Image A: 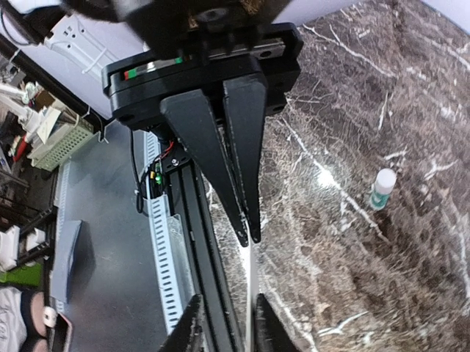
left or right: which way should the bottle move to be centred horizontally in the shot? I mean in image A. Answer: left
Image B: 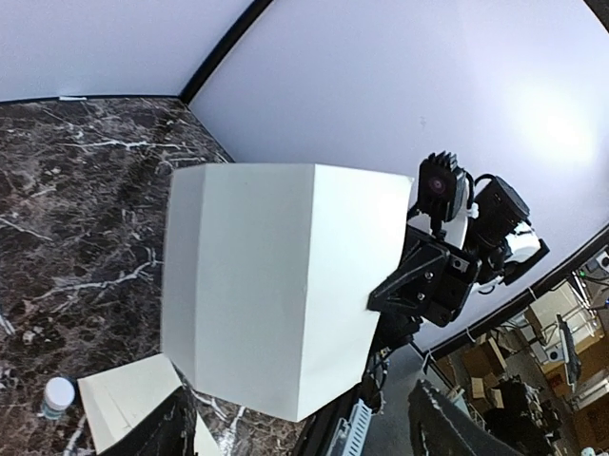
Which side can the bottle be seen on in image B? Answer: left
